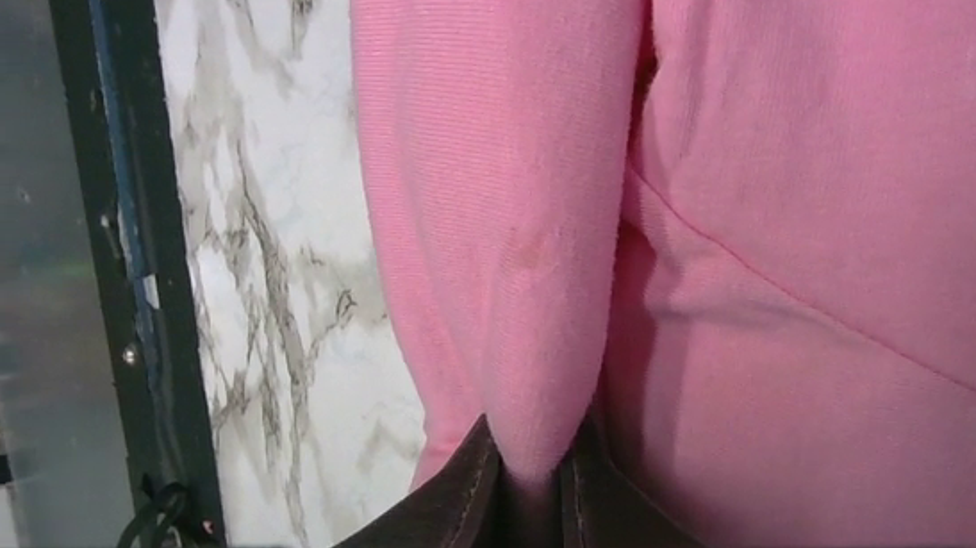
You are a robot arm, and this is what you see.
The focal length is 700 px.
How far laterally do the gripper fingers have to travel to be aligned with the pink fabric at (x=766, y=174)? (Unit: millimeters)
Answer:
35 mm right
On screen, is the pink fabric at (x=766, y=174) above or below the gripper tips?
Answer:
above
